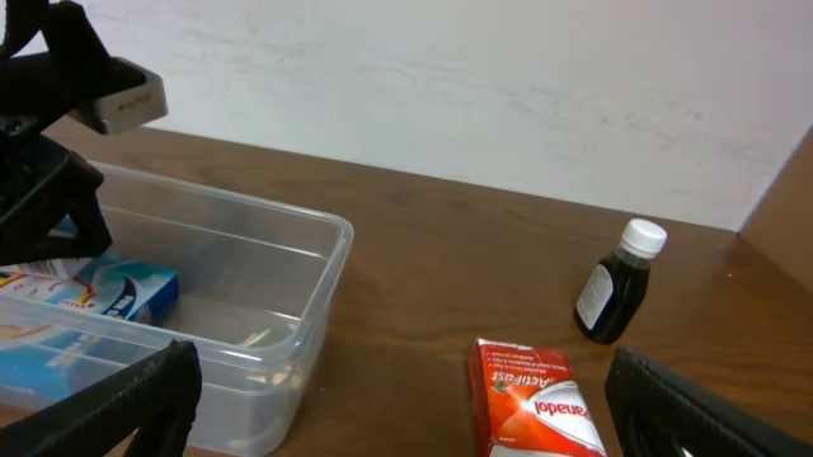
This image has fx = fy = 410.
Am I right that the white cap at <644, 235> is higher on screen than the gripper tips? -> Yes.
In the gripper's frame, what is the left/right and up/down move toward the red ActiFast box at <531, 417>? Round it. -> Shift 0.08 m right and 0.14 m down.
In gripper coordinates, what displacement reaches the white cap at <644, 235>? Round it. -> Go 0.19 m right, 0.07 m down and 0.22 m forward.
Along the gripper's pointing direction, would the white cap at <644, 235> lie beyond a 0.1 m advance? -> Yes.
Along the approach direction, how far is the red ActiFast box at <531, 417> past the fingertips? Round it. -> Roughly 0.11 m.
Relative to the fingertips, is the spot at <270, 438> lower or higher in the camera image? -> In the camera image, the spot at <270, 438> appears lower than the fingertips.
